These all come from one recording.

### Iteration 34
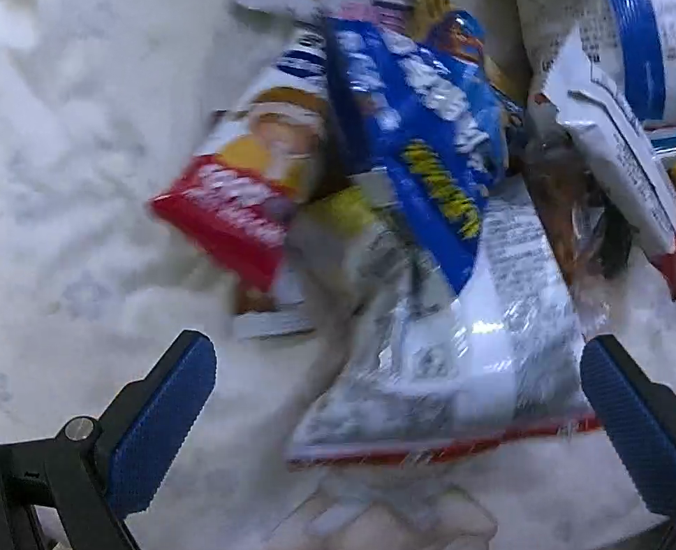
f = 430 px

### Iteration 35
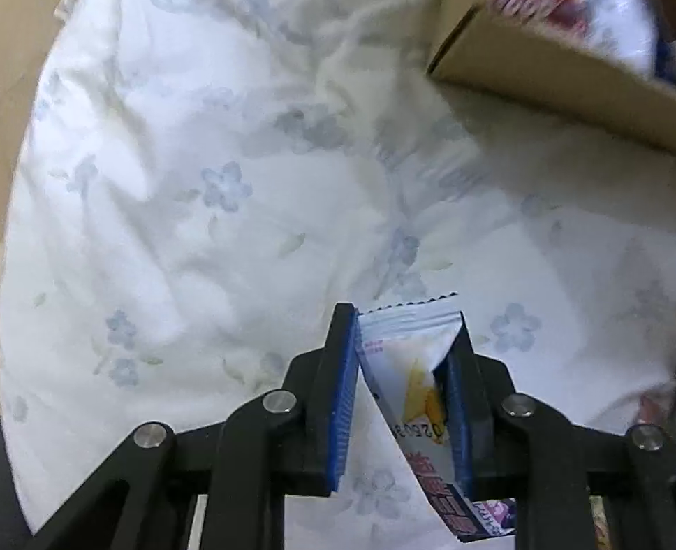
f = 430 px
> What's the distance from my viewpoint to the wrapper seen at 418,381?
0.100 m, roughly.
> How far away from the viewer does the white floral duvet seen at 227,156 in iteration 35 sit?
The camera is 0.171 m from the white floral duvet seen at 227,156 in iteration 35.
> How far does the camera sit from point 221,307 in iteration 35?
I'd estimate 0.169 m.
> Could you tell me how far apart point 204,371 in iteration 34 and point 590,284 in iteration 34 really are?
Somewhere around 0.156 m.
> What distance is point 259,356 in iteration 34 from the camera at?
It's about 0.170 m away.
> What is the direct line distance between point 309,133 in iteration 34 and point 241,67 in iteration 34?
The distance is about 0.053 m.
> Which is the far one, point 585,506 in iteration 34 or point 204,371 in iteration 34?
Point 585,506 in iteration 34, I'd say.
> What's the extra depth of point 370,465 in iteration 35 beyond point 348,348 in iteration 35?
Estimated 0.058 m.
